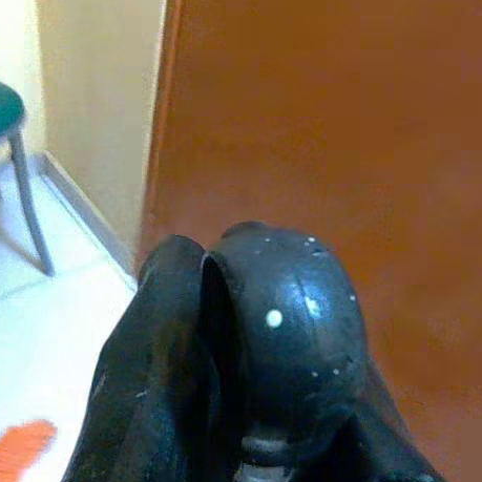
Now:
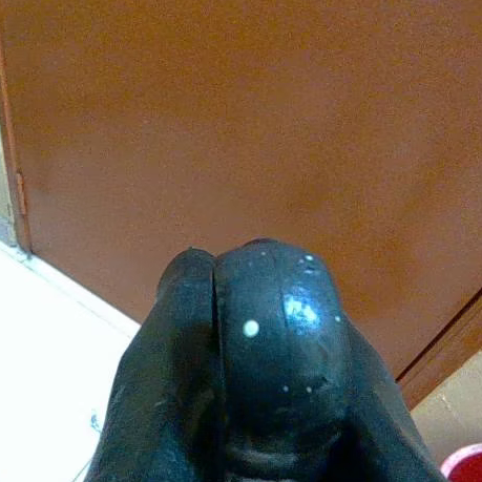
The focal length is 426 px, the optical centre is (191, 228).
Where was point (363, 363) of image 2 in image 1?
on the gripper
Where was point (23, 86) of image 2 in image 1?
[177, 141]
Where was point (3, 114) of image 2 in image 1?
[153, 161]
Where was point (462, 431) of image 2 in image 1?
out of view
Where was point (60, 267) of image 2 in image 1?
hidden
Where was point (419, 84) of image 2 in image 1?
out of view
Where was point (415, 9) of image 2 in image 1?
out of view
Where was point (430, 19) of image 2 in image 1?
out of view
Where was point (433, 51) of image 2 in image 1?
out of view
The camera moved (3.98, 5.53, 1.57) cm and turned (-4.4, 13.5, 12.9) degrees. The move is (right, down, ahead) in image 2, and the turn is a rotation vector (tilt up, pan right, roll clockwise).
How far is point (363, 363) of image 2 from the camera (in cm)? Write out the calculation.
Same point in image 1: it moves with the camera, so can't triangulate
Estimated depth ≈ 6.4 cm
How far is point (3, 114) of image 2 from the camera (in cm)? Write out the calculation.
Same point in image 1: (153, 161)
Lens distortion: small
With the camera's turn undone = (153, 161) rotated by (4.4, -13.5, -12.9) degrees = (28, 145)
Shift in y = 145 − 114 = 31 px
Pixels from centre = 145 − 228 = -83 px
Depth = (focal length × move down − pixels from centre × move ahead) ÷ shift = (426 × 5.53 − (-83) × 1.57) ÷ 31 = (2355.78 − (-130.31)) ÷ 31 = 2486.09 ÷ 31 = 80.2 cm
